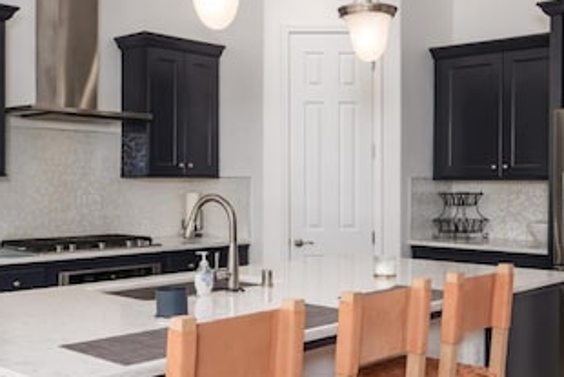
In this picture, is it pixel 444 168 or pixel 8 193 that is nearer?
pixel 8 193

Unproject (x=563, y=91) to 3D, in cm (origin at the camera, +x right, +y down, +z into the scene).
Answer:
(172, -59, 492)

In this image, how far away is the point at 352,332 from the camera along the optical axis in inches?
82.4

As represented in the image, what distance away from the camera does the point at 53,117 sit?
16.2ft

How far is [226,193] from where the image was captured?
586 cm

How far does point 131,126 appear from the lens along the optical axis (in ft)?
17.6

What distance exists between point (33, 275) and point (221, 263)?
1.48 meters

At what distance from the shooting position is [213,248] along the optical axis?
5.29 metres

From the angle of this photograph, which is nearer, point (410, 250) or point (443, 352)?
point (443, 352)

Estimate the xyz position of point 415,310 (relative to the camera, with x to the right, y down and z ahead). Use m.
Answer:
(0.39, 0.36, 2.35)

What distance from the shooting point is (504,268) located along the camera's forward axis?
2831 mm

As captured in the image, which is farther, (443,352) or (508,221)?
(508,221)

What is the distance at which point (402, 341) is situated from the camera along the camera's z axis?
2.35 metres

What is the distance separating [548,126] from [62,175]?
3162 millimetres

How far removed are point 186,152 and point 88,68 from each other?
91 cm

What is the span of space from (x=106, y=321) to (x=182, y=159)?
3190 mm

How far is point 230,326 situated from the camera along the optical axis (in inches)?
70.0

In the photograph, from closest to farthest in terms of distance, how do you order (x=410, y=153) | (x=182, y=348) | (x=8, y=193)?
(x=182, y=348) → (x=8, y=193) → (x=410, y=153)

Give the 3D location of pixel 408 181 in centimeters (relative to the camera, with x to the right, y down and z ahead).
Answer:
(89, -5, 565)

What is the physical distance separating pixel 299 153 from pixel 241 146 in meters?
0.49

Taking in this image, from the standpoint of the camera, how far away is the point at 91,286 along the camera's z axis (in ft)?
9.76

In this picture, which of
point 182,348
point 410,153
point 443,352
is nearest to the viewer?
point 182,348

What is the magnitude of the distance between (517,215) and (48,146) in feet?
10.9
